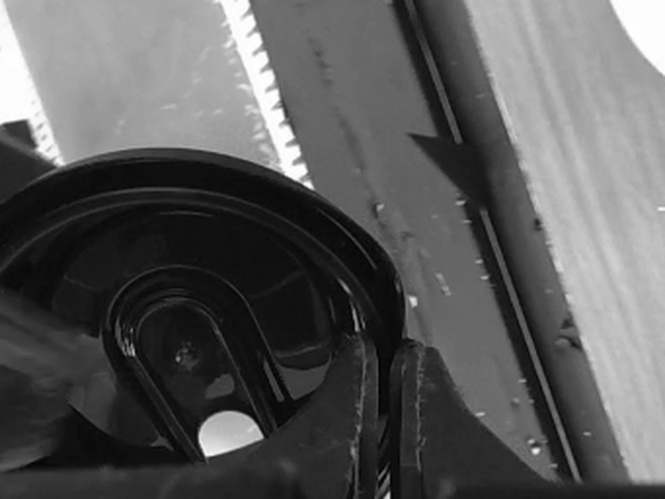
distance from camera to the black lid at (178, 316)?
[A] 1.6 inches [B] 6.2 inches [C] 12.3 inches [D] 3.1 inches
B
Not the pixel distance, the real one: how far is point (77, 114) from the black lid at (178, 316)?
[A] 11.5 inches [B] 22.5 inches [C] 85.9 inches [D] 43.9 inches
B
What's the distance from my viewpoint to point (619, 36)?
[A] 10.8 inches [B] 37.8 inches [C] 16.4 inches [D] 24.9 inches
A
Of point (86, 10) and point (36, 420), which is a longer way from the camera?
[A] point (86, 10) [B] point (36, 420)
A
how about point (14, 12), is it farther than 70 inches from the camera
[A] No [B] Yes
A
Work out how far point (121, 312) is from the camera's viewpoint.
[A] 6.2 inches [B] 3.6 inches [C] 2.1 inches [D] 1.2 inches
A
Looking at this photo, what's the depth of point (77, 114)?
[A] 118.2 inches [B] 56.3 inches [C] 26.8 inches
C
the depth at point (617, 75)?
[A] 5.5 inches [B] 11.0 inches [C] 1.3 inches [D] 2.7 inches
B
